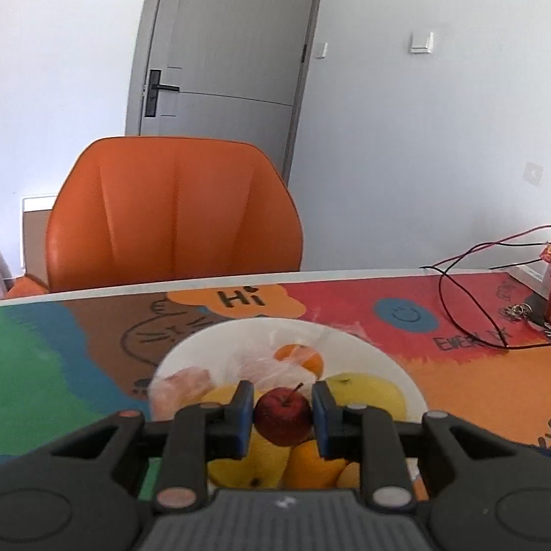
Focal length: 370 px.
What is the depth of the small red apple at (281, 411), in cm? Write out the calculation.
True size ≈ 2.2 cm
Edges: (278, 387), (286, 446)
Size in pixels = √((286 - 278)² + (446 - 387)²) = 60 px
Distance = focal length · true size / size in pixels = 370 · 2.2 / 60 = 13.6 cm
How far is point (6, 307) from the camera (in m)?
0.340
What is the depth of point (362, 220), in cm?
143.1
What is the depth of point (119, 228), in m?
0.611
